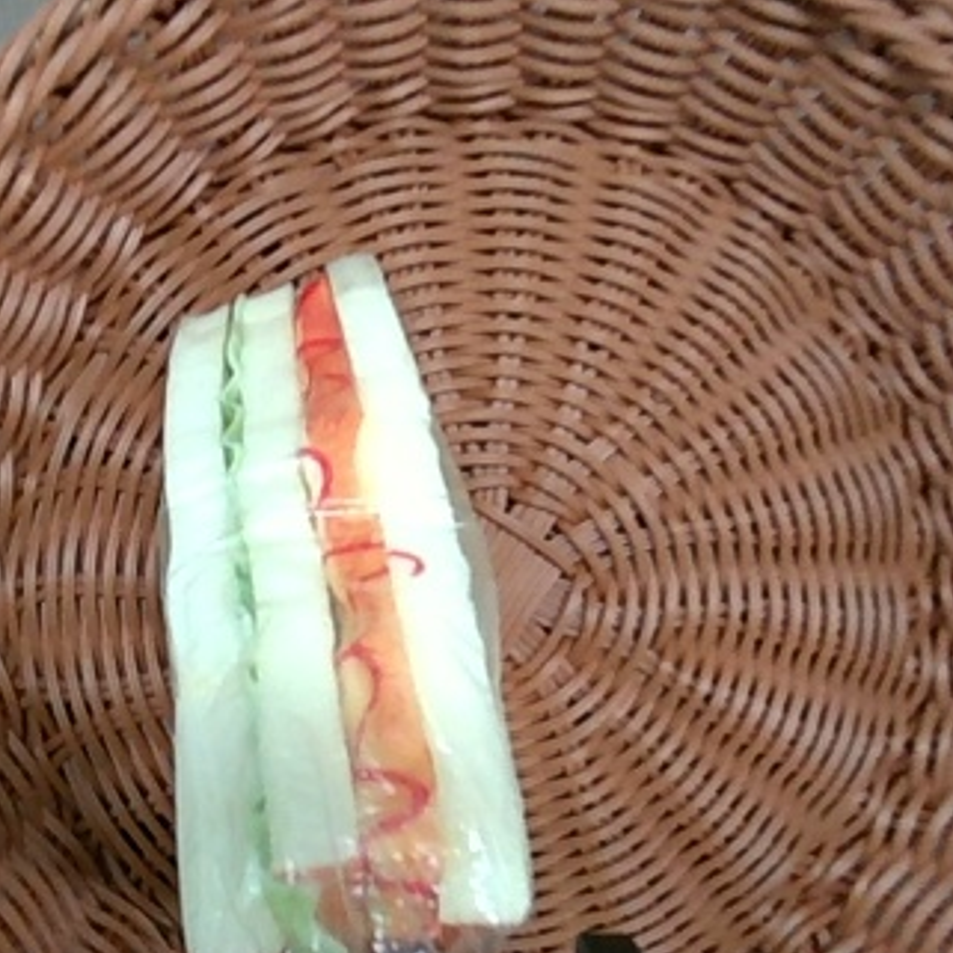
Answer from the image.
(1) Is the basket @ column 800, row 446 most distant from the right or left edge of the photo?
(1) right (2) left
Solution: 2
(2) Which edge of the photo, left or right, is the sandwich farther from?
(1) right (2) left
Solution: 1
